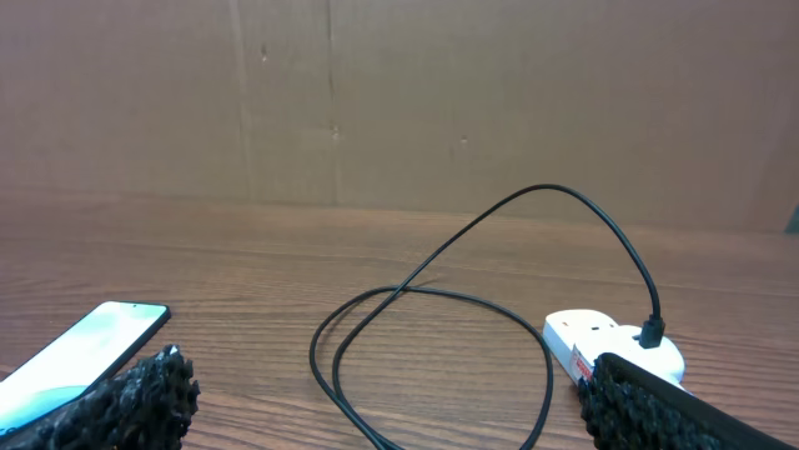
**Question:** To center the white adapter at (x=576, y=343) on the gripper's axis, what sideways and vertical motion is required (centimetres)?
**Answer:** 13.4 cm to the right, 13.6 cm down

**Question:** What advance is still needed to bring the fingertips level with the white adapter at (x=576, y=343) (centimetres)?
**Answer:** around 16.7 cm

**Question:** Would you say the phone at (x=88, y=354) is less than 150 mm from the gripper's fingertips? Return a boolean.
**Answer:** false

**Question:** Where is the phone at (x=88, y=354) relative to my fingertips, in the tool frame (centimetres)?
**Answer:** 26.3 cm to the left, 17.2 cm down, 19.1 cm forward

